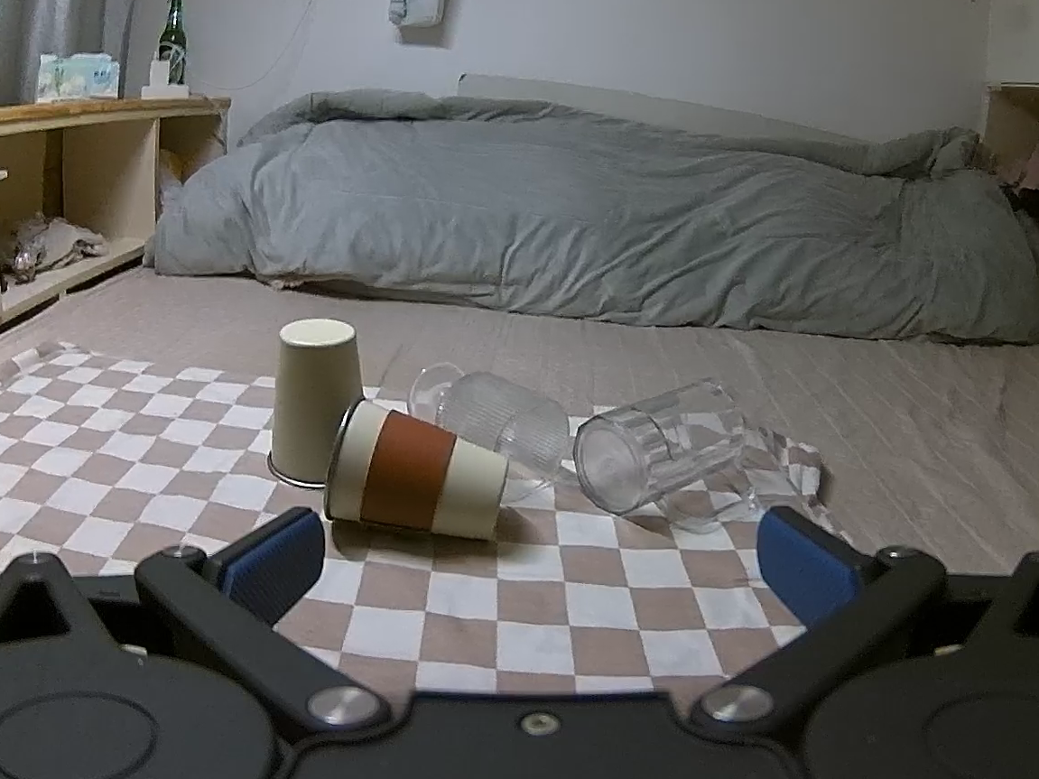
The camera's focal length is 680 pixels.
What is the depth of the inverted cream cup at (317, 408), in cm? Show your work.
True span ≈ 12.1 cm
Opposite edges: (311, 487), (325, 319)
Span in pixels = √((325 − 311)² + (487 − 319)²) = 169 px
Distance = focal length × true span ÷ span in pixels = 680 × 12.1 ÷ 169 = 48.7 cm
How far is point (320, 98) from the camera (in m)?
1.329
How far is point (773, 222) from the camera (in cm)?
127.5
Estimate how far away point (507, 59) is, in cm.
143.3
